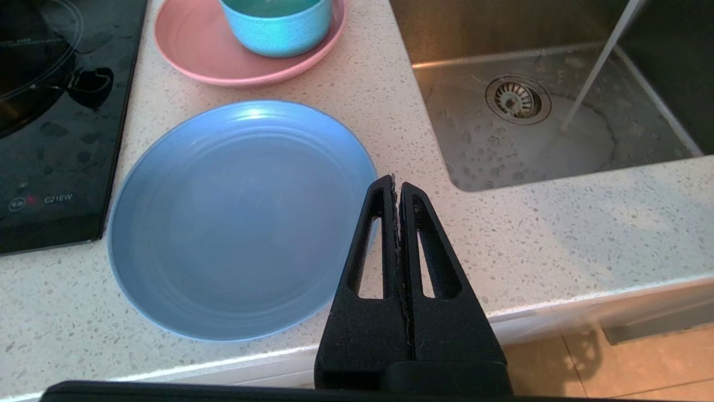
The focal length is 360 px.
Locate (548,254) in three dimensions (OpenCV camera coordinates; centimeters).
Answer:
(15.0, 3.8, 28.4)

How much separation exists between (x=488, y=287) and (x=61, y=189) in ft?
1.201

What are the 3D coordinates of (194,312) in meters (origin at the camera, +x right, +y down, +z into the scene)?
(-0.115, 0.074, 0.253)

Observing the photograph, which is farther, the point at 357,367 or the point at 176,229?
the point at 176,229

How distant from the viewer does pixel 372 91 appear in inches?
14.58

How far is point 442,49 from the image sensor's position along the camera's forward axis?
0.661 m

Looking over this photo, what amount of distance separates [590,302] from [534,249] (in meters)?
0.055

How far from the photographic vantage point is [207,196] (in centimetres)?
30.6

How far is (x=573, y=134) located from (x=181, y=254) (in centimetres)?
64.1

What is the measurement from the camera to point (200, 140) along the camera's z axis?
322 mm

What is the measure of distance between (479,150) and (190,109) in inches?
17.73

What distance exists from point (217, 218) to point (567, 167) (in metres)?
0.555

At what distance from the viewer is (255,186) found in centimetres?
31.0

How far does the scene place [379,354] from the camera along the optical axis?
7.5 centimetres

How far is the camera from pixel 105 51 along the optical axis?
1.279 ft

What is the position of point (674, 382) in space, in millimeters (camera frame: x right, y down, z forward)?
(703, 390, 801)

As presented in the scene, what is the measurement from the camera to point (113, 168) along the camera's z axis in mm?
324

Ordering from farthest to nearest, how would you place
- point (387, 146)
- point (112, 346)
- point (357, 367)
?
point (387, 146), point (112, 346), point (357, 367)

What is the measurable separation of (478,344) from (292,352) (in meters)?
0.201

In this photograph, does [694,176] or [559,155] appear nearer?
[694,176]

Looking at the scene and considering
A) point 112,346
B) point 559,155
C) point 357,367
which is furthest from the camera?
point 559,155

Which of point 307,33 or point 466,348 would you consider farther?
point 307,33

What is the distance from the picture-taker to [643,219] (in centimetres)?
29.7
